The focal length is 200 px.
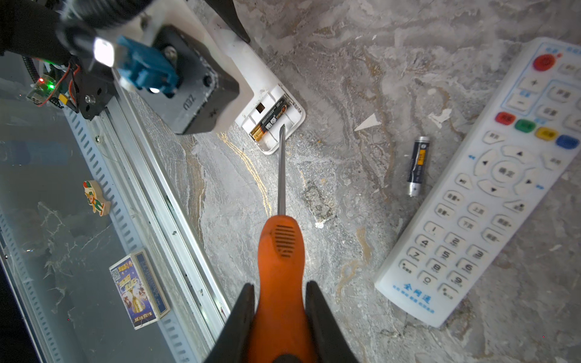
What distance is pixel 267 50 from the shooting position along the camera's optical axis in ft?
0.627

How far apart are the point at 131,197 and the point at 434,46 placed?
0.361m

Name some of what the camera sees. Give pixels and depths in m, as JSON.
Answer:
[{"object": "screwdriver", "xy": [281, 251], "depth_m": 0.087}, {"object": "battery", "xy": [268, 121], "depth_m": 0.187}, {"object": "printed box", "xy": [138, 289], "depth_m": 0.268}]

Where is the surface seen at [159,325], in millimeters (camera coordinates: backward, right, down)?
(-292, -170, 198)

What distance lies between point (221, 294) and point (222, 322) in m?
0.037

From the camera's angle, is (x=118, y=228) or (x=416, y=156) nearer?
(x=416, y=156)

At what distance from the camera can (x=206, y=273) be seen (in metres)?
0.252

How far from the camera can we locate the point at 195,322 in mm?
268

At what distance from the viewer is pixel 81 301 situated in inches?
14.21

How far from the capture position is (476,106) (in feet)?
0.465

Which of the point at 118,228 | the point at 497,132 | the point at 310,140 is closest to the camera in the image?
the point at 497,132

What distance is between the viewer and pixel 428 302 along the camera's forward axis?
146mm

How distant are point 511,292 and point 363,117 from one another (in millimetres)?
160

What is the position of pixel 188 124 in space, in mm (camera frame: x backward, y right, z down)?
(-86, -38, -21)

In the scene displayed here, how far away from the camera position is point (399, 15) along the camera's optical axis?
0.498 feet

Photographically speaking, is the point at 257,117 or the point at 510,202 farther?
the point at 257,117

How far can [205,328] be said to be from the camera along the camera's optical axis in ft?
0.865

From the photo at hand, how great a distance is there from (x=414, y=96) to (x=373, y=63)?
4.0cm
